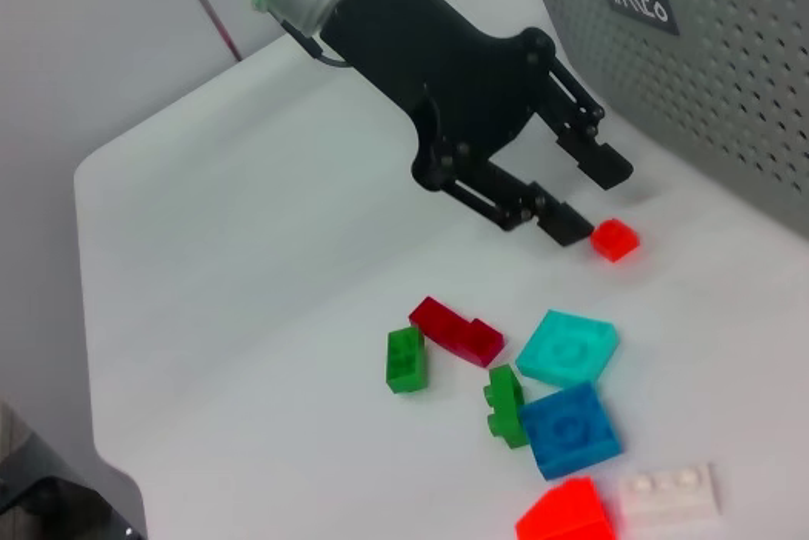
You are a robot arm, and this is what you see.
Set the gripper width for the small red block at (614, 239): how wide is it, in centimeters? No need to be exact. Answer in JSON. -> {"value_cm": 2}
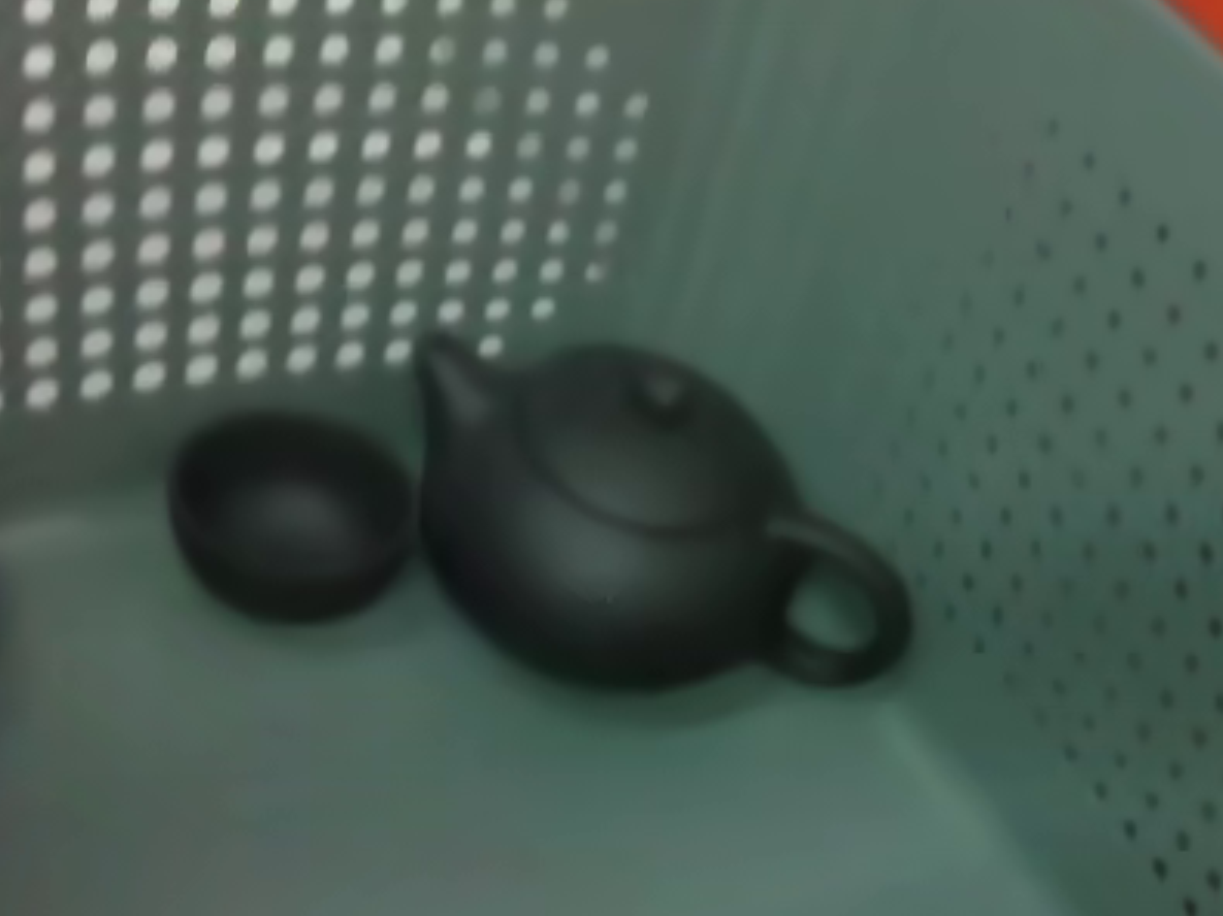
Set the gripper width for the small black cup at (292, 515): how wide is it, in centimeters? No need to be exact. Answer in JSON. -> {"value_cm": 5}
